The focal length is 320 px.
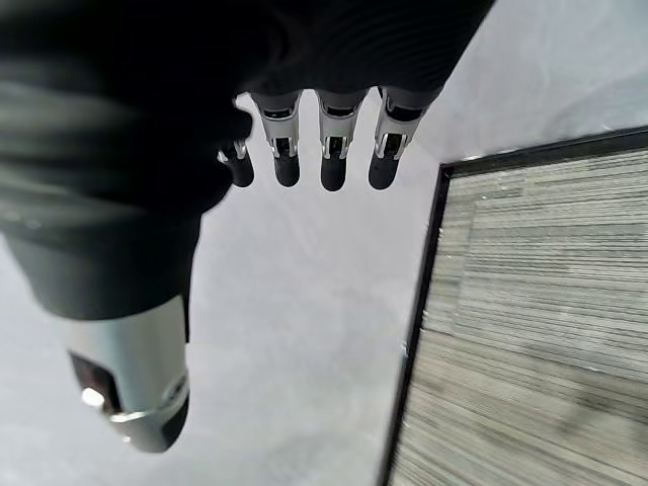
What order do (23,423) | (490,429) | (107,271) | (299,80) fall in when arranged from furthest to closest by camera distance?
(490,429) → (23,423) → (299,80) → (107,271)

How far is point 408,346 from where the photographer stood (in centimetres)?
74.4

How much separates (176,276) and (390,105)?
0.097 m

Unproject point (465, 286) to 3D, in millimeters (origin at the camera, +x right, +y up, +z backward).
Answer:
(358, -65, -726)

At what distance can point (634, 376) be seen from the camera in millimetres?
501

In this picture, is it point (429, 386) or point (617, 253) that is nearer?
point (617, 253)

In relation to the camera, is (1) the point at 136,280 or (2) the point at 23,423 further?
(2) the point at 23,423

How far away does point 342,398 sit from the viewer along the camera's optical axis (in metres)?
0.626

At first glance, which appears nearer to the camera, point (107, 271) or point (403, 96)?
point (107, 271)

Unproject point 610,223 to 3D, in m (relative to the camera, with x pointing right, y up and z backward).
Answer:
(0.540, 0.061, -0.567)

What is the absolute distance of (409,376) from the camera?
75.7 centimetres

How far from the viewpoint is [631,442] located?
483 mm

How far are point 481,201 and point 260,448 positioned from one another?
2.251ft

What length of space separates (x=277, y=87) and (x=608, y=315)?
0.707 metres

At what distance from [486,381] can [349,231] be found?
1.369ft

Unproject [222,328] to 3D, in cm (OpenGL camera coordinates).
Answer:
(-12.4, -10.3, -46.5)

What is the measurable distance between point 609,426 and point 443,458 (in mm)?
301

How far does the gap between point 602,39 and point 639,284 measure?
38.4cm

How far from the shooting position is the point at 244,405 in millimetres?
497

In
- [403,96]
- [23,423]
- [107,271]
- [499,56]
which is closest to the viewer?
[107,271]

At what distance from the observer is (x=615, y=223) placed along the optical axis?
56.3 cm

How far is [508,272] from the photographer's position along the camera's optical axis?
0.667m

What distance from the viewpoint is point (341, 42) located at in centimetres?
6.8
